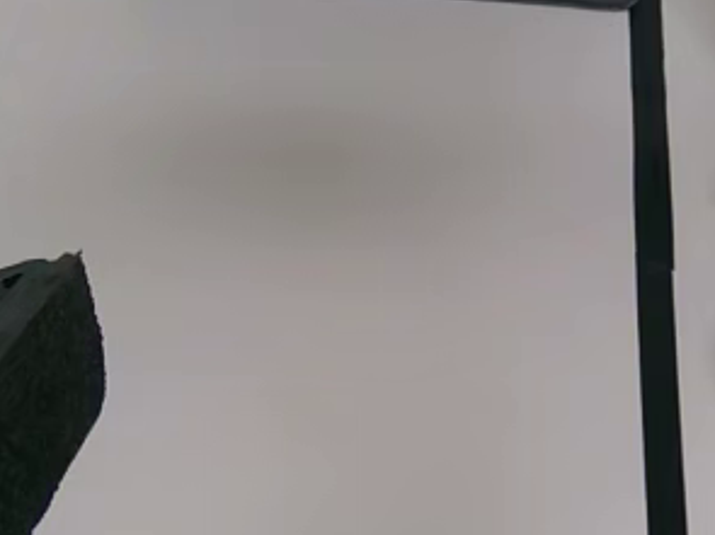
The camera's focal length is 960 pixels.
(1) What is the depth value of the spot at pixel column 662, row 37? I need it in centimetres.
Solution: 51.0 cm
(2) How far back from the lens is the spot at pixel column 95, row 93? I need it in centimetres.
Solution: 51.6 cm
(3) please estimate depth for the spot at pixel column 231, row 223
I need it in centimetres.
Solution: 48.3 cm
